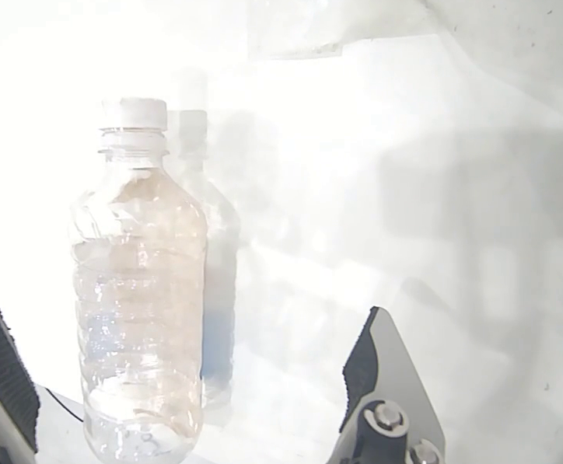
The real-world distance between the point at 162,24 and the point at 225,318 is approximately 148 millimeters.
The 3D distance between the point at 86,120 and the point at 319,88 comes to 126 millimeters.
Measured from the camera, the point at 319,88 is 167 millimeters away.
Taking depth into account, the point at 319,346 and the point at 389,223 are 66 millimeters apart.
The point at 553,368 is at a depth of 163 millimeters.
From where the picture was taken, the point at 225,318 is about 199 millimeters away.
